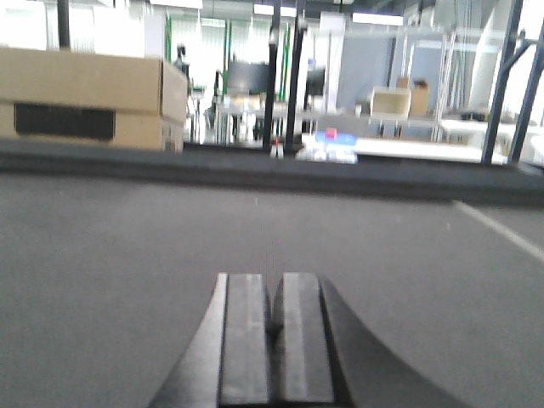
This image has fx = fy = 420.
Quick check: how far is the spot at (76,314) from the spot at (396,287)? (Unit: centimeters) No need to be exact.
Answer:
around 39 cm
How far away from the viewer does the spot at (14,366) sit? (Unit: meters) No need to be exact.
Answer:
around 0.36 m
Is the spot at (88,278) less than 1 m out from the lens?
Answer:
yes
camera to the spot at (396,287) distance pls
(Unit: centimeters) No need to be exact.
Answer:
around 56 cm
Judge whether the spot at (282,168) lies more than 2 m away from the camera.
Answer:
no
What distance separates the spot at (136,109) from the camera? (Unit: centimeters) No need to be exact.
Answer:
around 101 cm
